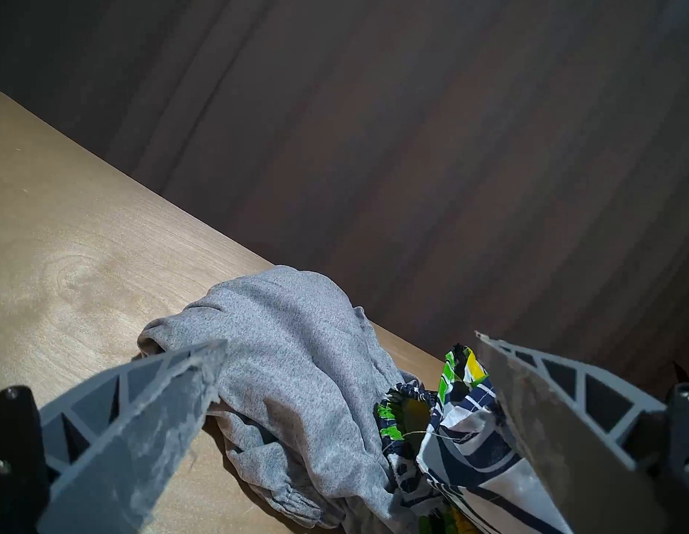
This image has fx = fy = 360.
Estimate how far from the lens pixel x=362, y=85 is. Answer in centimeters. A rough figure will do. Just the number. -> 83
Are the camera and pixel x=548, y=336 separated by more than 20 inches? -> Yes
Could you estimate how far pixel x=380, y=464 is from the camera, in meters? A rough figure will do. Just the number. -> 0.21
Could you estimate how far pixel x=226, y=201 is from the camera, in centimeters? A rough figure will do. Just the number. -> 91
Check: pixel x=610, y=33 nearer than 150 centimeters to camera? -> Yes
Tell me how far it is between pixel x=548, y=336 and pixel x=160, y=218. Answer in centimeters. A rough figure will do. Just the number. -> 116
